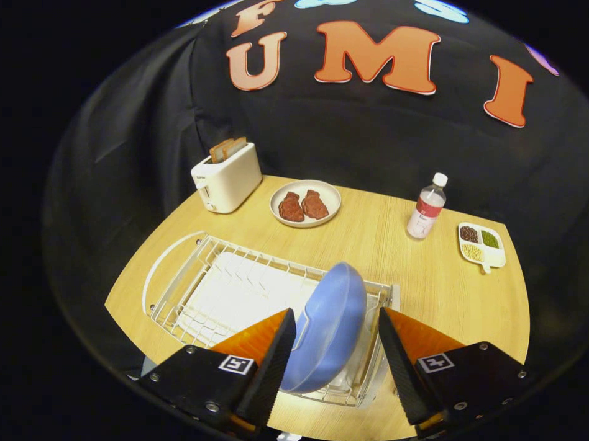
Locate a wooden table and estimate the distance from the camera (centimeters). (429, 289), 30.6 cm
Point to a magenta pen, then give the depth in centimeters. This photo doesn't show any magenta pen.
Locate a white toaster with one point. (227, 177)
